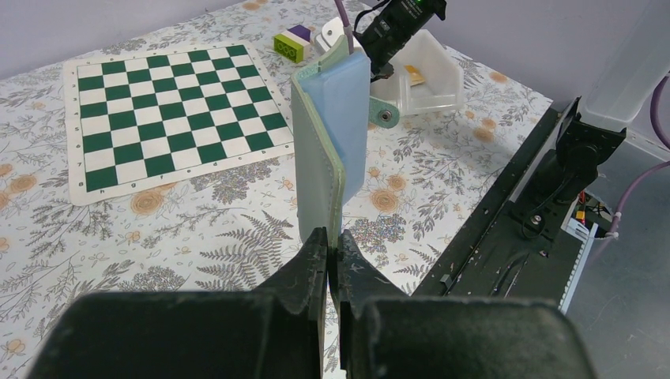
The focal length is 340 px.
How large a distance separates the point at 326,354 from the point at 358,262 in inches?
11.87

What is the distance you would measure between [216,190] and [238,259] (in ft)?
0.366

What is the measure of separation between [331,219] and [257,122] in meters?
0.474

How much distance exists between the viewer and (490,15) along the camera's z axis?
29.08 inches

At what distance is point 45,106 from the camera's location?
0.521 metres

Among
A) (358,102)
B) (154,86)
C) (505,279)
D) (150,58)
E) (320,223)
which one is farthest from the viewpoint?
(150,58)

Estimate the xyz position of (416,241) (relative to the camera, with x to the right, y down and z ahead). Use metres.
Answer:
(0.109, 0.066, 0.463)

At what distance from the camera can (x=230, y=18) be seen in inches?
29.61

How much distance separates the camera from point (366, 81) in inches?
7.84

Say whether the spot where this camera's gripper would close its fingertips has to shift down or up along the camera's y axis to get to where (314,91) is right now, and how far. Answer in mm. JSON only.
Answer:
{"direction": "up", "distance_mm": 67}

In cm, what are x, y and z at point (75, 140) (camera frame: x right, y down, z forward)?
(-37.9, -7.6, 48.8)

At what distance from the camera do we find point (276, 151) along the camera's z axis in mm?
526

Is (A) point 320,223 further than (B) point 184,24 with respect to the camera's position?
No

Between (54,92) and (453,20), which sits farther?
(453,20)

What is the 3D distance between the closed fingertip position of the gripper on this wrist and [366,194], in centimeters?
35.4

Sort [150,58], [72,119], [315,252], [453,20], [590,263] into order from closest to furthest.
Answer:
[315,252]
[590,263]
[72,119]
[150,58]
[453,20]

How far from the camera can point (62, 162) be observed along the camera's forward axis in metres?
0.464

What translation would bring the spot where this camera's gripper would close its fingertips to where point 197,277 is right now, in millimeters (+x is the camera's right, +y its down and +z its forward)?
(-159, 80, 244)

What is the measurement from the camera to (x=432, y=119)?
0.627 m

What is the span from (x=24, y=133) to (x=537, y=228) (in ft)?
2.489

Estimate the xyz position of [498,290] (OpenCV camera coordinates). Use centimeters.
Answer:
(20.8, 12.4, 43.3)

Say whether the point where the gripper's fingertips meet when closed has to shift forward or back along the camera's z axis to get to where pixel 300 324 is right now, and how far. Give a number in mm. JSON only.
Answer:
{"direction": "back", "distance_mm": 104}

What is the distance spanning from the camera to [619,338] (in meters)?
0.414

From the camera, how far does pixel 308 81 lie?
15.9 cm

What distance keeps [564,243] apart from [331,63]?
0.477 m

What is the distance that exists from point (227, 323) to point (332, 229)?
9.3cm

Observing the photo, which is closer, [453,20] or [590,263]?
[590,263]
